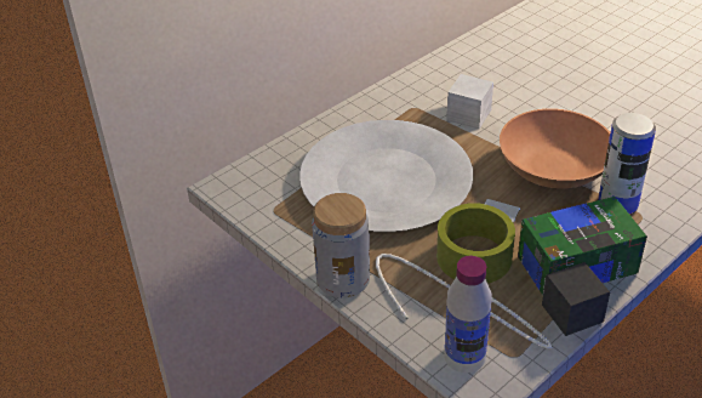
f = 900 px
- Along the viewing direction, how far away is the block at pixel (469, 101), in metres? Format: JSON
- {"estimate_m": 1.30}
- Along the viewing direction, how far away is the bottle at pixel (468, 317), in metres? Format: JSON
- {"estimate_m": 0.94}
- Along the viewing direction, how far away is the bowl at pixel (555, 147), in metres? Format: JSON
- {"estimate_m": 1.28}
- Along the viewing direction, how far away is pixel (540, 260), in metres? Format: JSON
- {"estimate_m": 1.06}
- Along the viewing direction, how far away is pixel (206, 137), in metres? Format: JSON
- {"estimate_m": 1.52}
